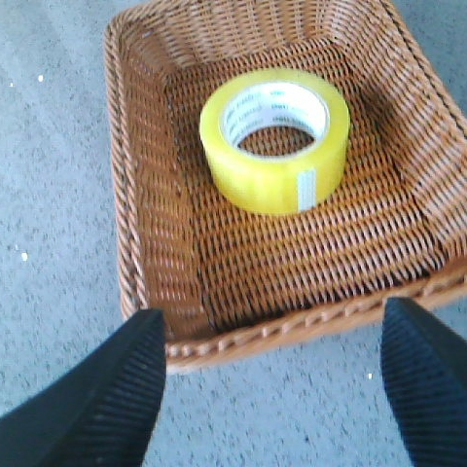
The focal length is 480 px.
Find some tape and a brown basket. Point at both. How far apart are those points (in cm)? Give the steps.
Tape: pixel (288, 184), depth ~ 33.0 cm
Brown basket: pixel (424, 221), depth ~ 35.0 cm
Difference in the image plane ~ 10.3 cm
Depth difference = 35.0 - 33.0 = 2.0 cm
Distance = sqrt(difference in the image plane**2 + depth difference**2) = sqrt(10.3**2 + 2.0**2) = 10.5 cm
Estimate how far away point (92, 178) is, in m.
0.411
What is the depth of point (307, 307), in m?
0.319
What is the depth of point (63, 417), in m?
0.071
